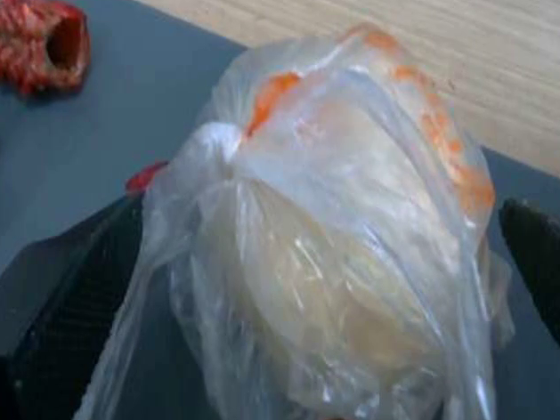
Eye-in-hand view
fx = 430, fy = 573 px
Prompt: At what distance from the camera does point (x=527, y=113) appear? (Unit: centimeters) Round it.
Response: It's roughly 18 cm from the lens.

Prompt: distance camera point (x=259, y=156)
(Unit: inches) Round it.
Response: It's 3 in away.

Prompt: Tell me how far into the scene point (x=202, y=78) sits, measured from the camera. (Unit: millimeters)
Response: Close to 171 mm.

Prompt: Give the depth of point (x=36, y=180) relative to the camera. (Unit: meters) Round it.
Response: Around 0.14 m.

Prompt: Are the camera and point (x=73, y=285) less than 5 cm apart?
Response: Nope.

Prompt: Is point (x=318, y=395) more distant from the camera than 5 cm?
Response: Yep.

